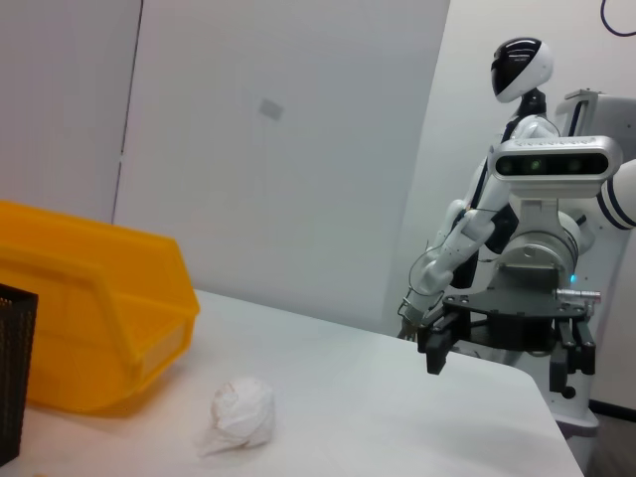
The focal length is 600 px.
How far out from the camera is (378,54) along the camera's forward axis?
2.575ft

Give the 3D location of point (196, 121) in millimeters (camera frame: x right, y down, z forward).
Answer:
(-156, -163, 824)

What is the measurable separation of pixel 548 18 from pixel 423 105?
5.419ft

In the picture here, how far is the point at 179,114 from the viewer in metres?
0.824

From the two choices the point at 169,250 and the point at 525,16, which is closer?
the point at 169,250

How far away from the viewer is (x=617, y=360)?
218.2 centimetres

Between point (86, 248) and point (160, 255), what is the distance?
71 mm

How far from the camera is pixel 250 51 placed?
2.630ft

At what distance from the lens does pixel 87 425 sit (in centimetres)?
44.4

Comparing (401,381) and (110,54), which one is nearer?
(401,381)

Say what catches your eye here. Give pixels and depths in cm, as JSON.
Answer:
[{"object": "bin", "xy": [100, 318], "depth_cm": 42.8}]

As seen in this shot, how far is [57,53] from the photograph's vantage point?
2.144ft

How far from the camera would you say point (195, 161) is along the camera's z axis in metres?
0.833

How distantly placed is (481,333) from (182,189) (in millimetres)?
507

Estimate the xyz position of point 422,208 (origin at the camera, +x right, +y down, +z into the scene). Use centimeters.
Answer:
(42.5, -12.7, 230.9)

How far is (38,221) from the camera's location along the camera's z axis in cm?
56.8

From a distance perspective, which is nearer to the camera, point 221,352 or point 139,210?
point 221,352

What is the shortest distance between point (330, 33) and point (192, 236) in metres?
0.331
